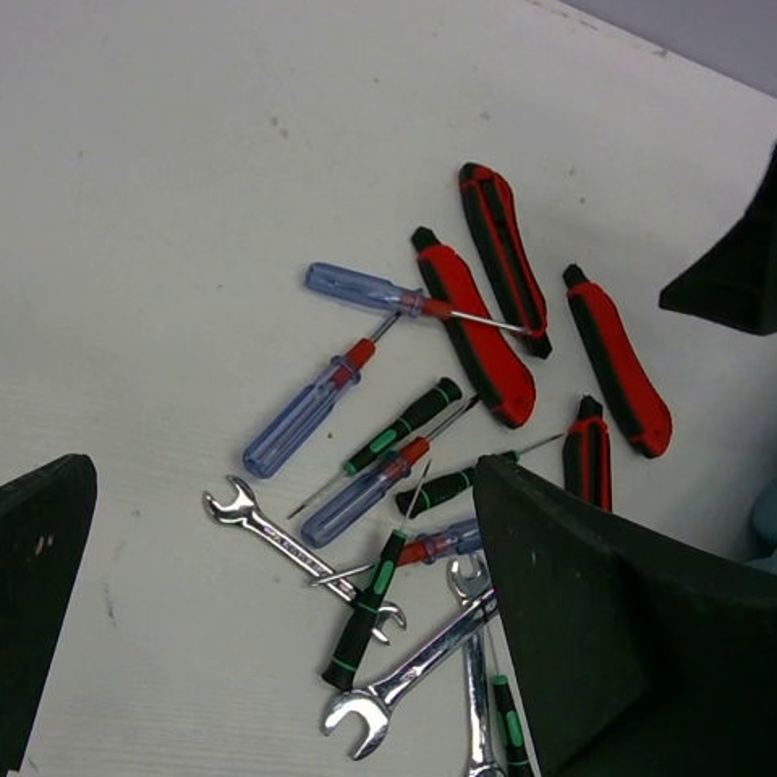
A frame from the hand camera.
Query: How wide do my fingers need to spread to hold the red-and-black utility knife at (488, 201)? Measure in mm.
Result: approximately 33 mm
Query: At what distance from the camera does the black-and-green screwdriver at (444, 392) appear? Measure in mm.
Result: approximately 426 mm
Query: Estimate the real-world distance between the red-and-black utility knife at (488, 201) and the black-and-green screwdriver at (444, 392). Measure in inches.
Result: approximately 6 in
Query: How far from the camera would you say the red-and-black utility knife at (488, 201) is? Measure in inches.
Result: approximately 19 in
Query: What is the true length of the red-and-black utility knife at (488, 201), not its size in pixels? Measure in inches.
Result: approximately 6 in
